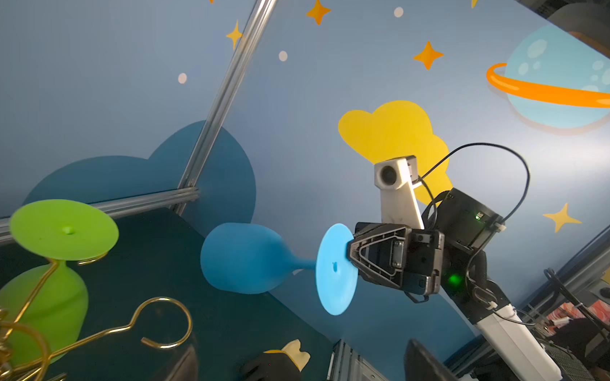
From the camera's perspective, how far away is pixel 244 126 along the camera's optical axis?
779 mm

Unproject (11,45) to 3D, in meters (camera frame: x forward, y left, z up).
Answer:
(0.343, 0.397, 0.184)

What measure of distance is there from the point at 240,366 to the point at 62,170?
1.754ft

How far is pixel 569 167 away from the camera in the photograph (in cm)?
59.2

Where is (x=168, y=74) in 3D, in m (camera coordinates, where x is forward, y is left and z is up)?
(0.574, 0.312, 0.244)

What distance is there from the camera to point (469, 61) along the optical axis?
618mm

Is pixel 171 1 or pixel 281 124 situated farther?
pixel 281 124

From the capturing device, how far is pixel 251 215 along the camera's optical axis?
81.5 cm

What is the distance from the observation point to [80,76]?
1.407 ft

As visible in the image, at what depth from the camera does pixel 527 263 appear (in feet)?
2.076

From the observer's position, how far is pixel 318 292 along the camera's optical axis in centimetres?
18.4

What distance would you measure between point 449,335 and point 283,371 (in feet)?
1.645

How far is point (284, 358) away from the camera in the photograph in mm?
580

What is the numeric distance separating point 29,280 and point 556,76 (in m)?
0.957

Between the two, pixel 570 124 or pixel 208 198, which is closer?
pixel 570 124

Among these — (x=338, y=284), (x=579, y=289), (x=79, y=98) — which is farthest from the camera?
(x=579, y=289)

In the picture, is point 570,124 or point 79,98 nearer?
point 79,98

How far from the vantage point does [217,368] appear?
1.609 feet

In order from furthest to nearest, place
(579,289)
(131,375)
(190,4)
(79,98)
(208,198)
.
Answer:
1. (208,198)
2. (579,289)
3. (190,4)
4. (79,98)
5. (131,375)

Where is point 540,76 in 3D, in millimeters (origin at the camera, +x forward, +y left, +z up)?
(589, -531, 237)

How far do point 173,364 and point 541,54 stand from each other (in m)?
0.833

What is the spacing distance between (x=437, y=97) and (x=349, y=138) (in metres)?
0.232

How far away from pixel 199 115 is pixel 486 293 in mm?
766
